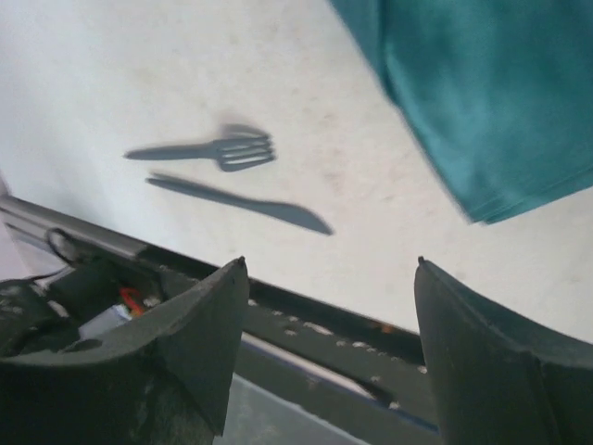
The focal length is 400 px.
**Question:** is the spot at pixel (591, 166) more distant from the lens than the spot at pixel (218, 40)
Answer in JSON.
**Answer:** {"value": false}

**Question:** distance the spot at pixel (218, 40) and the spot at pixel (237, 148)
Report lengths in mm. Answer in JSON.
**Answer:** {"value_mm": 70}

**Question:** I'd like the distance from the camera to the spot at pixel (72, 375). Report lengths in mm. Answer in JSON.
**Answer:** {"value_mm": 53}

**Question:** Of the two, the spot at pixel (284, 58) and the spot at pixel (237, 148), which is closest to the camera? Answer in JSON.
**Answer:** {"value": "spot at pixel (284, 58)"}

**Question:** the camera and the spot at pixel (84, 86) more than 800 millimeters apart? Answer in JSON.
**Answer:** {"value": false}

